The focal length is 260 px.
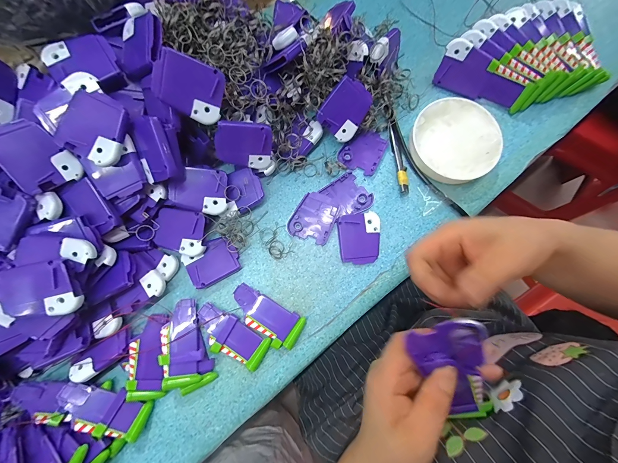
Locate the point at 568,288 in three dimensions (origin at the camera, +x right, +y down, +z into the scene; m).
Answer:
(0.254, 0.056, 0.258)

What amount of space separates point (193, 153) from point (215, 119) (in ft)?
0.204

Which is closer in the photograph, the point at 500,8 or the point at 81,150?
the point at 81,150

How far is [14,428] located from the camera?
0.854ft

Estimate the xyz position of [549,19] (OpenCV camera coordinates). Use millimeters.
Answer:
(309, -274, 338)

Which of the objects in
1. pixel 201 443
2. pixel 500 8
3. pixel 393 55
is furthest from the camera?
pixel 500 8

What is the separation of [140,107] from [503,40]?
43.6 centimetres

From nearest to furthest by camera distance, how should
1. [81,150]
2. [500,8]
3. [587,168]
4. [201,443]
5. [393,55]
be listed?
[81,150] < [201,443] < [393,55] < [500,8] < [587,168]

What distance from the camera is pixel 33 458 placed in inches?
10.19

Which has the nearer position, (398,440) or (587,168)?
(398,440)

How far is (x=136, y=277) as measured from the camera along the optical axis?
0.964 feet

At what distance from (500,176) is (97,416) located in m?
0.540

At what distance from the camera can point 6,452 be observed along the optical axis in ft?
0.827

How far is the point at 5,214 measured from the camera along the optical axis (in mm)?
247

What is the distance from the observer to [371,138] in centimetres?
35.0

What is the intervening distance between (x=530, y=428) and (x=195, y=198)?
0.357 metres

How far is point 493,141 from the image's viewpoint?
0.320 m

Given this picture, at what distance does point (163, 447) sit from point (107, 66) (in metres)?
0.406

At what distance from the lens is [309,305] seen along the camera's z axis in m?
0.314

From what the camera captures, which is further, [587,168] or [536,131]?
[587,168]

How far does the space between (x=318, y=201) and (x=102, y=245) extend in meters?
0.241

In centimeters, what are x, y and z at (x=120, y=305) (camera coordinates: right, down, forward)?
(-21.1, 8.3, 29.3)

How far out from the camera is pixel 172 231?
31.0 centimetres
